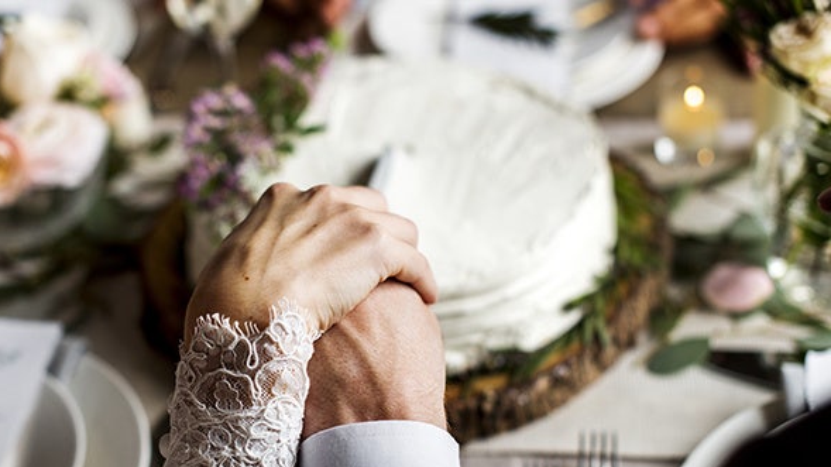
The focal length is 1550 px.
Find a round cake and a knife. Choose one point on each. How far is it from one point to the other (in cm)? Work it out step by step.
Round cake: pixel (470, 193), depth ~ 110.9 cm
Knife: pixel (749, 366), depth ~ 110.3 cm
Offset across the image ~ 23.3 cm
Depth offset = 110.9 - 110.3 = 0.6 cm
Distance = sqrt(offset across the image**2 + depth offset**2) = sqrt(23.3**2 + 0.6**2) = 23.3 cm
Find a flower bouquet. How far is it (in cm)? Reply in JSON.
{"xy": [10, 130], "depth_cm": 116.7}
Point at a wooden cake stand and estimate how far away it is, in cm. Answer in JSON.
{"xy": [487, 384], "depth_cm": 106.8}
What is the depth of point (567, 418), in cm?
108.9
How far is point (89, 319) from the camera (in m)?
1.204
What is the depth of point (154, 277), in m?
1.153
